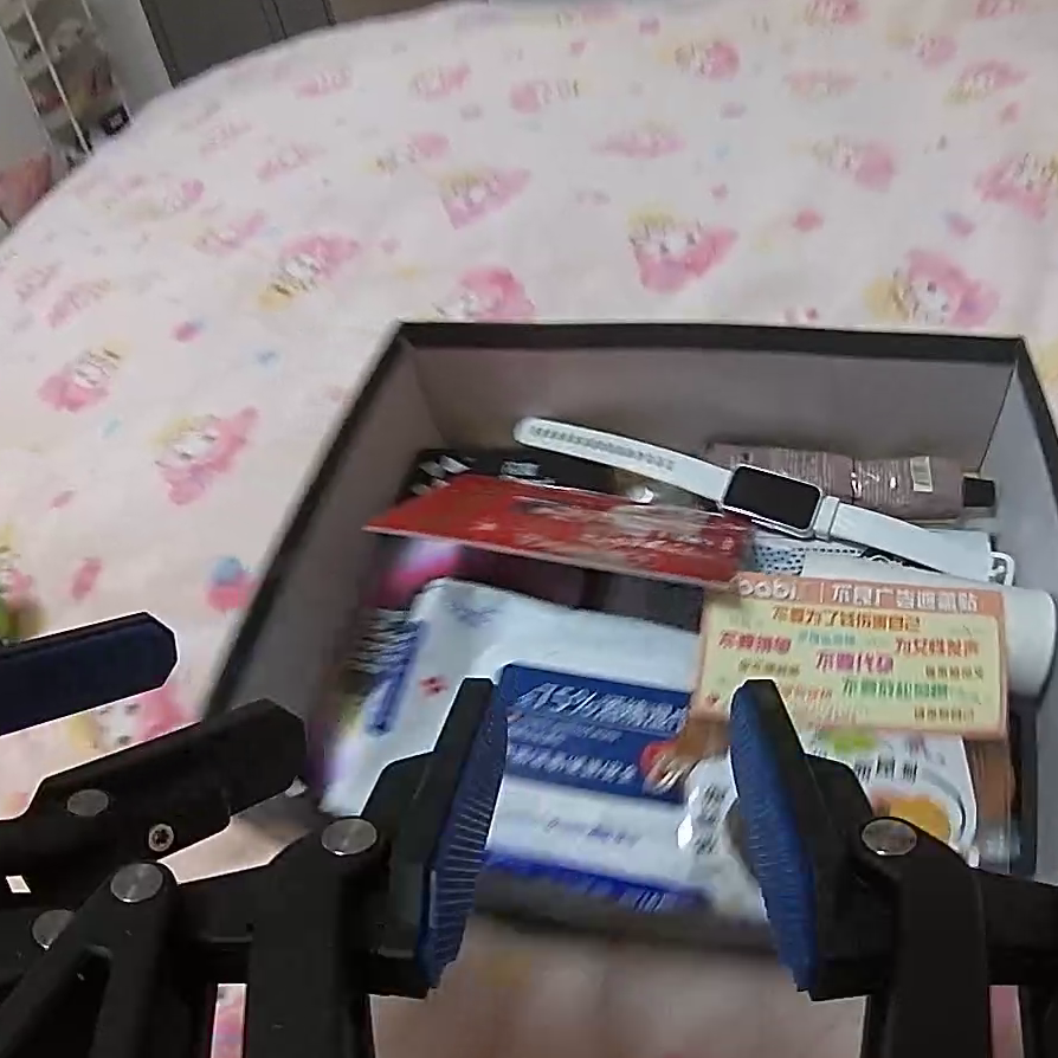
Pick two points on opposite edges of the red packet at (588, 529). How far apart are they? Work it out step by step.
Physical span ≈ 14.1 cm
Edge pixels: (405, 501), (743, 554)
Apparent span = √((743 - 405)² + (554 - 501)²) = 342 px
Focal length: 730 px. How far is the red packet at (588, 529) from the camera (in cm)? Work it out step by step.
Distance = focal length · physical span / apparent span = 730 · 14.1 / 342 = 30.1 cm
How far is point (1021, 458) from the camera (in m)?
0.28
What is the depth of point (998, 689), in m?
0.22
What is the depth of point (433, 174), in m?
0.62
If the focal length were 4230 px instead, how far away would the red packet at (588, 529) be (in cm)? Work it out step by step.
Distance = focal length · physical span / apparent span = 4230 · 14.1 / 342 = 174.4 cm
